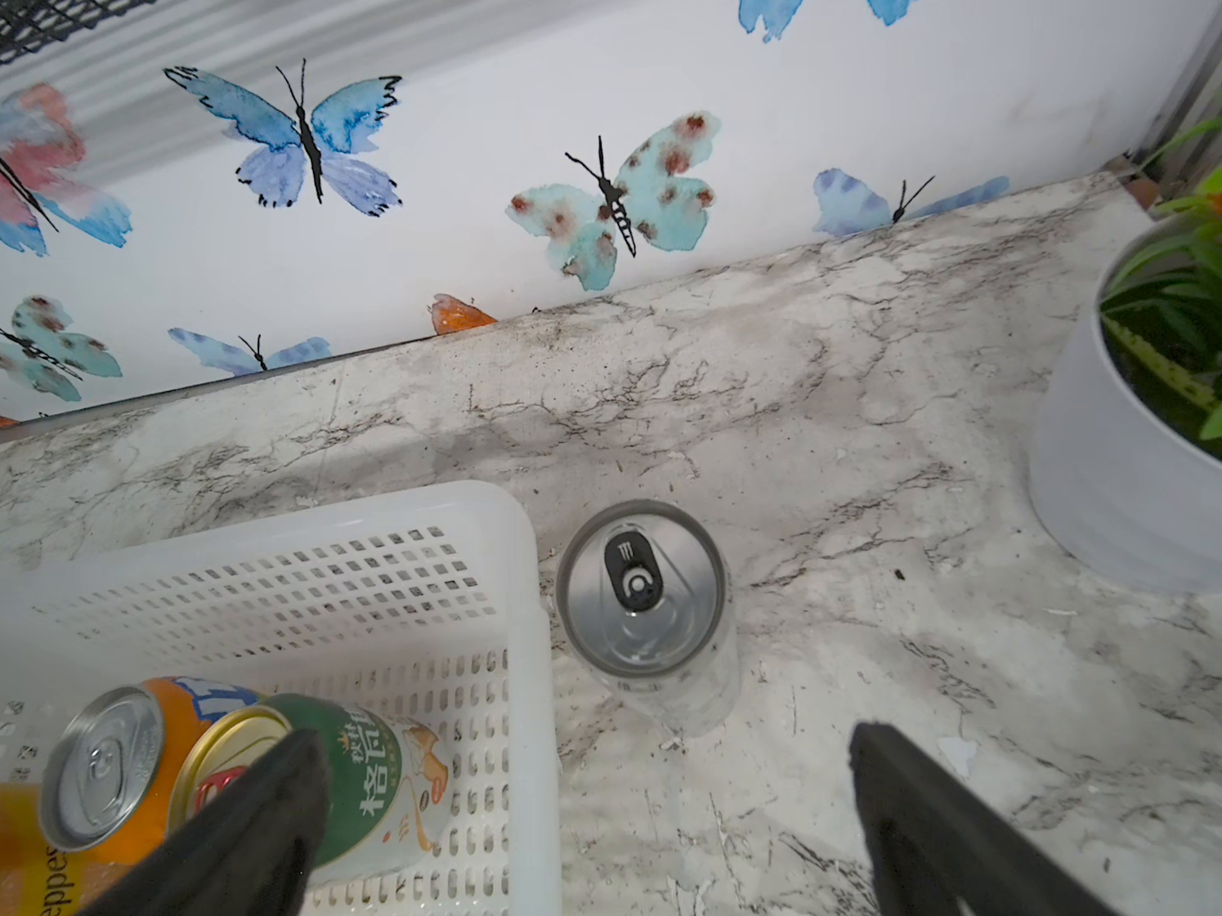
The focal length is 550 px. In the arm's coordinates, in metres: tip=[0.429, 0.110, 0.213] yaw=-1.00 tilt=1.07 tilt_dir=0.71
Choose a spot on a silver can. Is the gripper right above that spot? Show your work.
Silver can: at (640, 590)
Where the gripper would land: (684, 816)
Offset right in the image ~ 0.004 m
Offset up in the image ~ 0.050 m
Image right, in the arm's axes = (cos(yaw), sin(yaw)) = (cos(-1.00), sin(-1.00)) = (0.540, -0.841)
Image up, in the arm's axes = (-sin(yaw), cos(yaw)) = (0.841, 0.540)
Move = offset right * image right + offset up * image up = 0.004 * (0.540, -0.841) + 0.050 * (0.841, 0.540) = (0.044, 0.024) m
New position = tip + move = (0.429, 0.110) + (0.044, 0.024) = (0.473, 0.134) m
Length of the move = sqrt(0.044**2 + 0.024**2) = 0.050 m
Lined up (within 0.02 m)? 0.050 >= 0.02, so no
